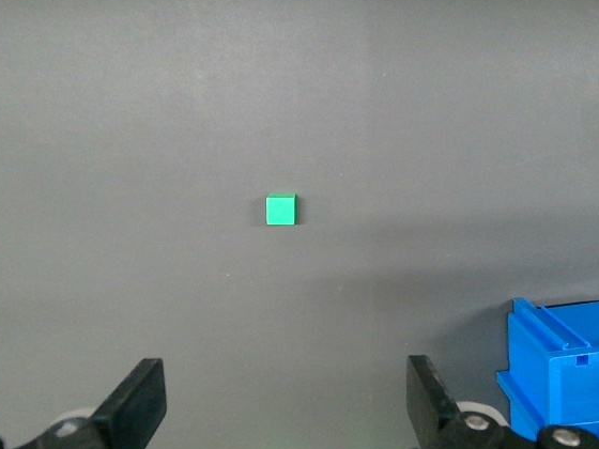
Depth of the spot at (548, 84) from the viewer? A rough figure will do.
About 0.51m
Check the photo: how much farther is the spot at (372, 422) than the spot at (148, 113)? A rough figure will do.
About 0.10m
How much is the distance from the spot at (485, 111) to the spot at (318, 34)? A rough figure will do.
About 0.23m
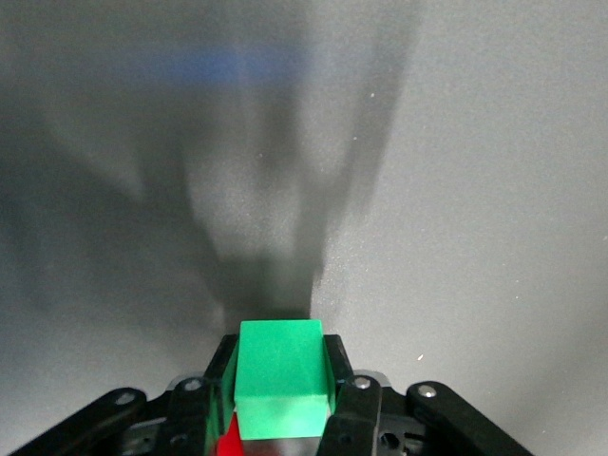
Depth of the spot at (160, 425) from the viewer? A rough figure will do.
About 0.09m
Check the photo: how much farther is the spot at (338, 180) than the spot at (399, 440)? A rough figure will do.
About 0.03m
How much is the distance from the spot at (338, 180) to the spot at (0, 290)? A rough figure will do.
About 0.15m
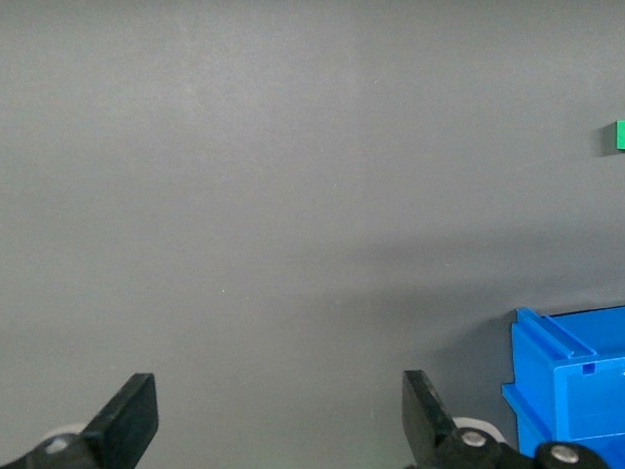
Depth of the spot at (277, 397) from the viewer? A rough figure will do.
About 0.62m
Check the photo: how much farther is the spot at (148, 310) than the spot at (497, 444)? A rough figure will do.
About 0.49m
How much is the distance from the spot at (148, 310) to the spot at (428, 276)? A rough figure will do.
About 0.39m
